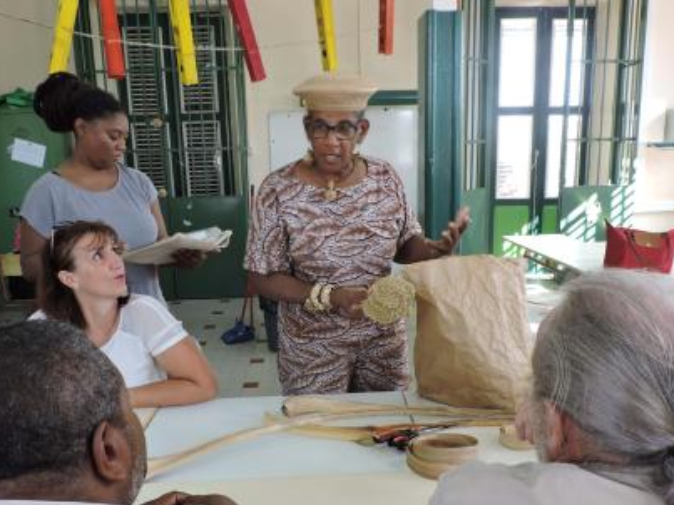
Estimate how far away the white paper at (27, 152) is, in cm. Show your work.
Opposite edges: (9, 147), (45, 157)
True size: about 34.3 cm
Size in pixels = sqrt((45 - 9)^2 + (157 - 147)^2) = 37 px
Focal length: about 650 px
Distance = focal length * true size / size in pixels = 650 * 34.3 / 37 = 602.6 cm
